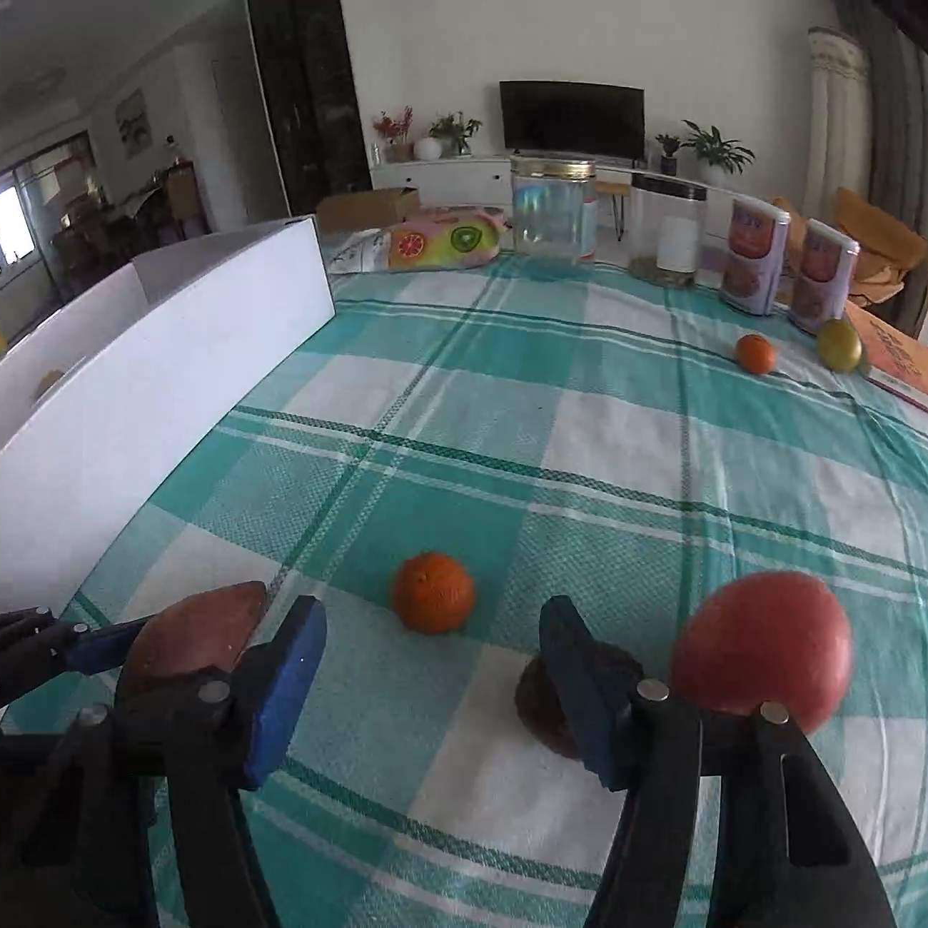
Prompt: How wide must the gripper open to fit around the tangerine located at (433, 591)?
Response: approx. 1.3 inches

